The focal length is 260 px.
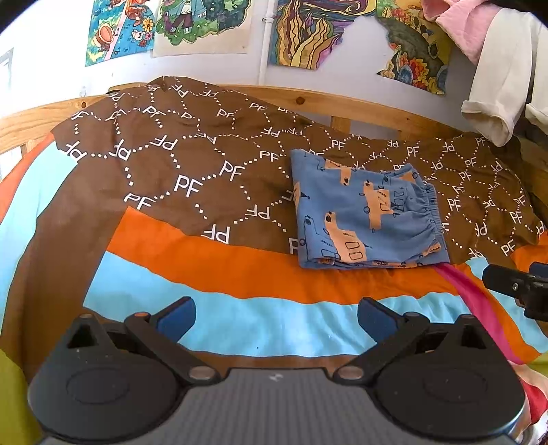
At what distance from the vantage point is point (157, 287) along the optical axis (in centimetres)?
19.4

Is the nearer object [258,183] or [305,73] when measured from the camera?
[258,183]

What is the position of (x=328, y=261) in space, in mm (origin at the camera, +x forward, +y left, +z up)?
(275, -56, -25)

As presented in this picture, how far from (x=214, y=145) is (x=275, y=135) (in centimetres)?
14.8

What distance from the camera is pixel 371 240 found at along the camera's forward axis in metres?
0.302

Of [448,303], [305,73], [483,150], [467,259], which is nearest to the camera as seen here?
[448,303]

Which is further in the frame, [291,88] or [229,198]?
[291,88]

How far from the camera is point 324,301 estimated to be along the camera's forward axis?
0.791 ft

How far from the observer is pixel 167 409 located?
0.142 feet

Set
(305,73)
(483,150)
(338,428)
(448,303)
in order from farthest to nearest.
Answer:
1. (305,73)
2. (483,150)
3. (448,303)
4. (338,428)

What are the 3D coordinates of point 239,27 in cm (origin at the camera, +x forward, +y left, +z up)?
(47.5, 9.6, 53.1)

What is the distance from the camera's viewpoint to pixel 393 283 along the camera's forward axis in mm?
280

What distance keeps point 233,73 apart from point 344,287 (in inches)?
22.78

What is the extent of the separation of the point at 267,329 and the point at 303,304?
0.048 m

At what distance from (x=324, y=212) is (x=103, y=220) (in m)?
0.254

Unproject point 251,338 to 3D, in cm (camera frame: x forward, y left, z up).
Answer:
(19.2, 2.1, -8.0)

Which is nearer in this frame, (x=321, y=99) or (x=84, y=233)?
(x=84, y=233)

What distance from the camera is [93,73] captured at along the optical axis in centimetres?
48.1

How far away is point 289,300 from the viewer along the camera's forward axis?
23.6cm

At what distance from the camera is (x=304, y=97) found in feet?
1.734

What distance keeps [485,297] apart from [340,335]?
20.8 cm

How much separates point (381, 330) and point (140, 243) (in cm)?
20.9

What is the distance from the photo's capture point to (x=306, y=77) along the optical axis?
1.828 feet
